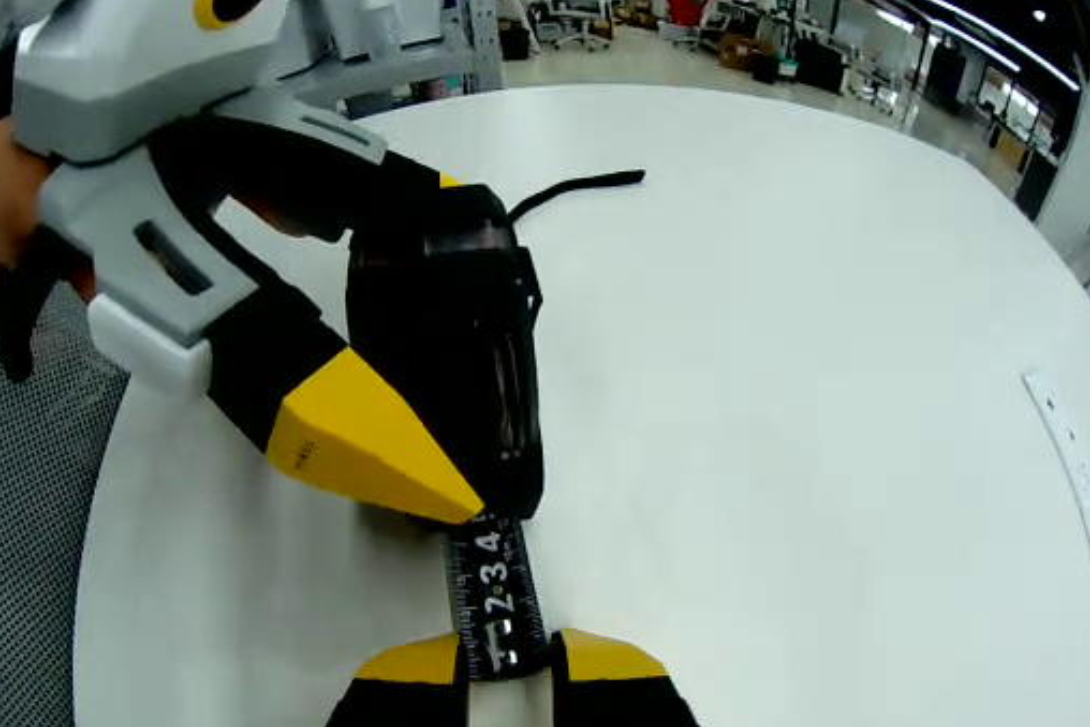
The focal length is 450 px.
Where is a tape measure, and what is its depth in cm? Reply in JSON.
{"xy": [496, 614], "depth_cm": 11.8}
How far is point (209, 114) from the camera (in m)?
0.088
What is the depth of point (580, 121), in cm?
32.5
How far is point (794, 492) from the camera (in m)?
0.142
